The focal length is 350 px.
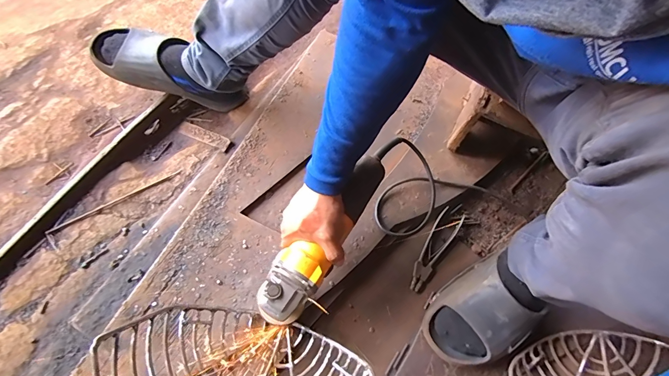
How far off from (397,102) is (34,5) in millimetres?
1018

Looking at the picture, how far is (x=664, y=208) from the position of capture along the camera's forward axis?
0.16m

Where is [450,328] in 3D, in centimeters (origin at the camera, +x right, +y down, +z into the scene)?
(16.9, 20.5, 50.2)

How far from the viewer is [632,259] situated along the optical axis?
182mm

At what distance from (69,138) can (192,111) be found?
23.2 centimetres

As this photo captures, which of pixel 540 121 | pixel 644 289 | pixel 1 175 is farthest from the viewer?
pixel 1 175

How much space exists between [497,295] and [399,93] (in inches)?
12.36

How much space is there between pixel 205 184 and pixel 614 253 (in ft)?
1.87

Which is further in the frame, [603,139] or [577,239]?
[577,239]

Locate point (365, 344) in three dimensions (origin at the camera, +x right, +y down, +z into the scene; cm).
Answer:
(4.7, 23.6, 51.9)

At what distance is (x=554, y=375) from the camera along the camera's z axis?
1.666ft

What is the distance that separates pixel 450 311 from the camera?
0.51m

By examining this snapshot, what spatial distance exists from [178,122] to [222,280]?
0.35m

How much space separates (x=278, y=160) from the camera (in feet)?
2.05

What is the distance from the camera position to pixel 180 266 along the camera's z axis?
52.8cm

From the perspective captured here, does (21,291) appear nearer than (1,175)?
Yes

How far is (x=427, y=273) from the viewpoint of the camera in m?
0.56

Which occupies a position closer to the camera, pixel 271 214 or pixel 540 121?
pixel 540 121

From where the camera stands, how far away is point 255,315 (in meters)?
0.51

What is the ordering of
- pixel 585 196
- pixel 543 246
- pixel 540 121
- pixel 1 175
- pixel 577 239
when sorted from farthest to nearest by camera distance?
pixel 1 175 → pixel 540 121 → pixel 543 246 → pixel 577 239 → pixel 585 196

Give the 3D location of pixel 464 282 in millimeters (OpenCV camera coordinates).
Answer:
(195, 143, 519)

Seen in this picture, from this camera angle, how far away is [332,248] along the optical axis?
0.45 metres

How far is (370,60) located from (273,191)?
31.6 centimetres
